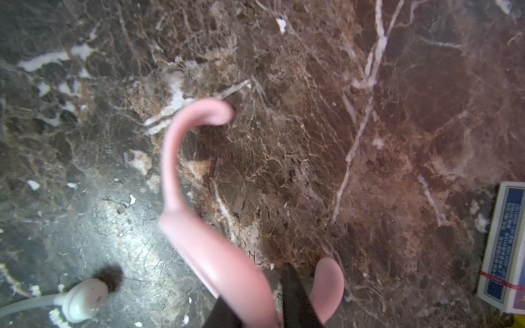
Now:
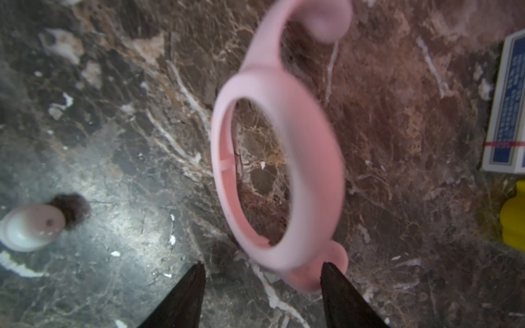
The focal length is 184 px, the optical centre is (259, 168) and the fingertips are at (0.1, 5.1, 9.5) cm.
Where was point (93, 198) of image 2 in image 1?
[132, 276]
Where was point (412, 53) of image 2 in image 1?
[413, 187]
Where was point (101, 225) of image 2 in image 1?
[133, 299]
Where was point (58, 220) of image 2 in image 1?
[104, 296]
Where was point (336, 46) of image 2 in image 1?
[346, 177]
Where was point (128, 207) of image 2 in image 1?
[157, 287]
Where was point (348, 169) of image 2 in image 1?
[347, 279]
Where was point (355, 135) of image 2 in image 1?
[356, 250]
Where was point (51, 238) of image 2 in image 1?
[97, 312]
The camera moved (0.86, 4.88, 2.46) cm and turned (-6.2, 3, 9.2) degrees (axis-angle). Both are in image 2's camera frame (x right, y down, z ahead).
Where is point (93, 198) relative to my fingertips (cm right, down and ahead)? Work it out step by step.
In image 1: (132, 276)
Lens distortion: small, but non-square pixels can throw off triangulation
Depth ≈ 9.3 cm
Right of the camera = (x − centre x) × depth ÷ focal length = (93 − 259) × 9.3 ÷ 184 = -8.4 cm
Down from the camera = (y − centre y) × depth ÷ focal length = (198 − 168) × 9.3 ÷ 184 = 1.5 cm
Offset = (right, down, depth) − fingertips = (-8.4, 1.5, 9.3) − (0.1, 5.1, 9.5) = (-8.5, -3.6, -0.2) cm
Between the fingers? no
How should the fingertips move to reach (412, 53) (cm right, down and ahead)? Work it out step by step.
In image 1: (413, 187)
Lens distortion: small, but non-square pixels can throw off triangulation
Depth ≈ 11.8 cm
Right of the camera ≈ 9.8 cm
Down from the camera ≈ -6.9 cm
Offset = (right, down, depth) − fingertips = (9.8, -6.9, 11.8) − (0.1, 5.1, 9.5) = (9.7, -12.0, 2.3) cm
Between the fingers? no
